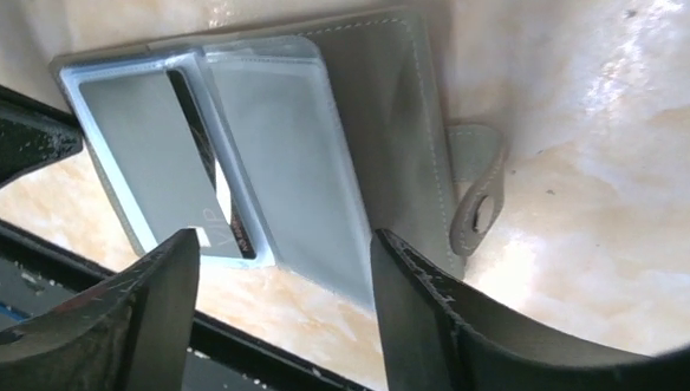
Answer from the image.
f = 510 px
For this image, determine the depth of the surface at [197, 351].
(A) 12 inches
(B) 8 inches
(A) 12 inches

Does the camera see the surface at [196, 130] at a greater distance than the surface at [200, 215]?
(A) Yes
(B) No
(B) No

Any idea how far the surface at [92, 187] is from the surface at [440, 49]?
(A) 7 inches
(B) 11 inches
(A) 7 inches

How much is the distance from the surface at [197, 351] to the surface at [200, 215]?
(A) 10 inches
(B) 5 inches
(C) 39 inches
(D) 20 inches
(B) 5 inches

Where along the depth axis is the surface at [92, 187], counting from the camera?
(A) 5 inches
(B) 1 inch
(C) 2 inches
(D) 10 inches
(D) 10 inches

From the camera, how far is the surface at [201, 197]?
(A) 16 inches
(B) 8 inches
(B) 8 inches

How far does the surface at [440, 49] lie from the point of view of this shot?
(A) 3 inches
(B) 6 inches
(B) 6 inches

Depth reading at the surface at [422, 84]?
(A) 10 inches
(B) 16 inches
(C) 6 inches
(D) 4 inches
(C) 6 inches

